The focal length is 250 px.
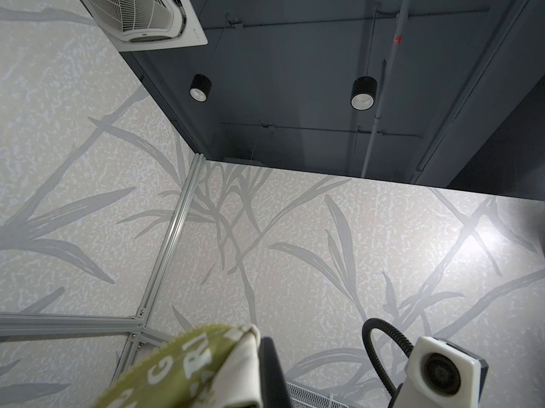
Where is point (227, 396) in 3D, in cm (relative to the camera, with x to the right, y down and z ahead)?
(-1.2, 4.7, 6.6)

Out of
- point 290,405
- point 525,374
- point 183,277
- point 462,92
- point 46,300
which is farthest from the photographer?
point 462,92

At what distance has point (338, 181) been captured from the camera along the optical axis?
0.826 m

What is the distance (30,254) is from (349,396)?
747mm

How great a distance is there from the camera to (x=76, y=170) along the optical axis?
0.520 meters

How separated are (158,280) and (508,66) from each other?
266.4cm

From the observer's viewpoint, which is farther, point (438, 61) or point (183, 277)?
point (438, 61)

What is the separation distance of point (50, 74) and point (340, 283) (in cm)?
78.3

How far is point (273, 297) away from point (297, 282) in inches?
3.21

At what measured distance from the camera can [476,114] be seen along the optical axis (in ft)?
7.788

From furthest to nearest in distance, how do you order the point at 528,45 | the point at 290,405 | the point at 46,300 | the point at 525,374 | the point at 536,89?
the point at 536,89, the point at 528,45, the point at 525,374, the point at 46,300, the point at 290,405

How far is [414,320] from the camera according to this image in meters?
0.657

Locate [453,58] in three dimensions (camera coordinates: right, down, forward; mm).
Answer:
(1657, -1252, 2448)

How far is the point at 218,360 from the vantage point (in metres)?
0.081

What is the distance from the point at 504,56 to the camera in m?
1.916

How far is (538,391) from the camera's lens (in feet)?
1.881

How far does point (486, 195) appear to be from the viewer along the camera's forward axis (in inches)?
28.89

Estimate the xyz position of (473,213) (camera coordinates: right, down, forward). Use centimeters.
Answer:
(54.3, 2.5, 72.4)

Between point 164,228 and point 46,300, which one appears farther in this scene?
point 164,228

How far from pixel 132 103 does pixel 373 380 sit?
87.3cm

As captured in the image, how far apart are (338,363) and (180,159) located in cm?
73.8

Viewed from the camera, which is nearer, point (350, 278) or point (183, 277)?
point (350, 278)

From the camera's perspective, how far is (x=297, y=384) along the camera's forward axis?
2.055 ft
